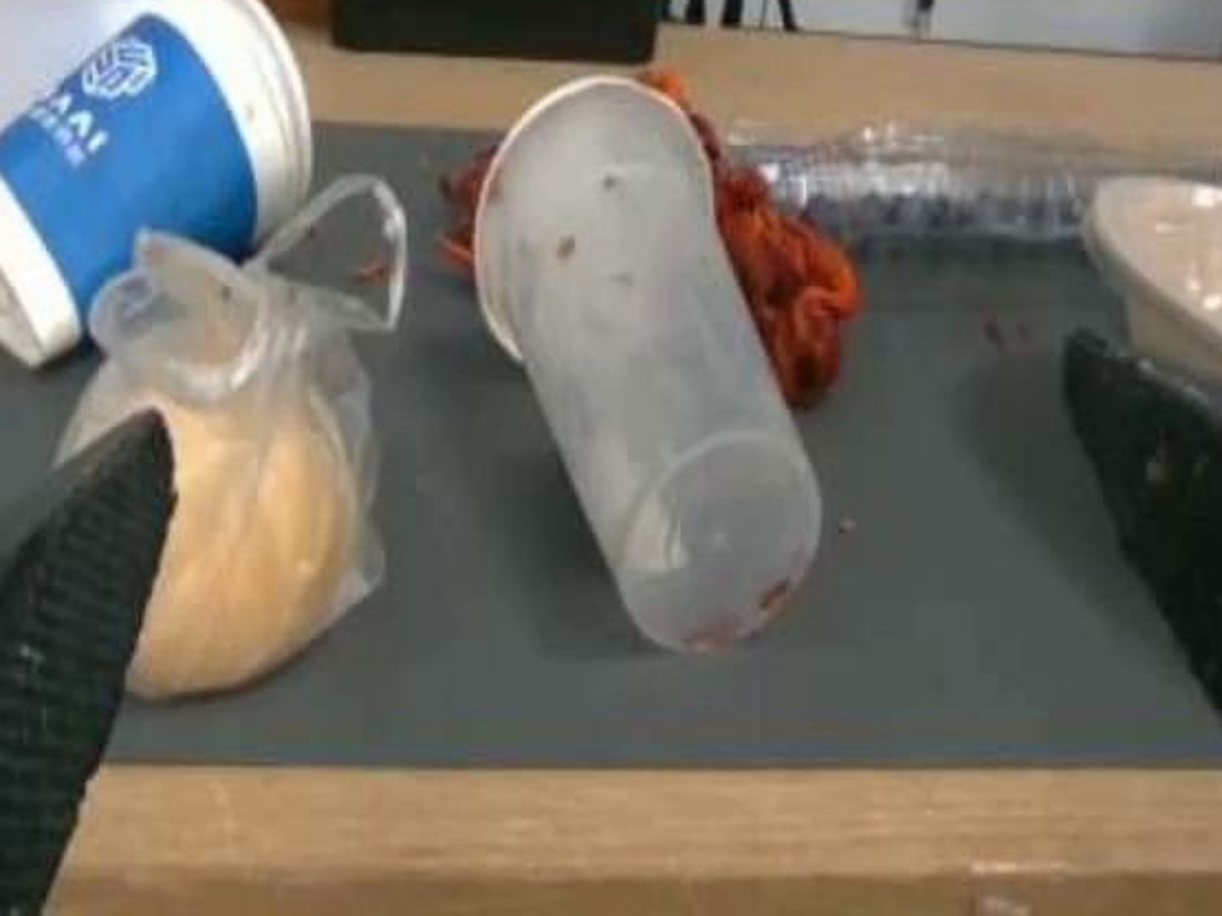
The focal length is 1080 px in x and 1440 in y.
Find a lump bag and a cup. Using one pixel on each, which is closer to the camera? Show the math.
Lump bag: at (225, 505), depth ≈ 25.8 cm
Cup: at (635, 393), depth ≈ 28.6 cm
Comparison: 25.8 < 28.6
Answer: lump bag
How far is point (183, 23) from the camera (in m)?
0.413
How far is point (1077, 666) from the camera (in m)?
0.298
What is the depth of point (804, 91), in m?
0.737
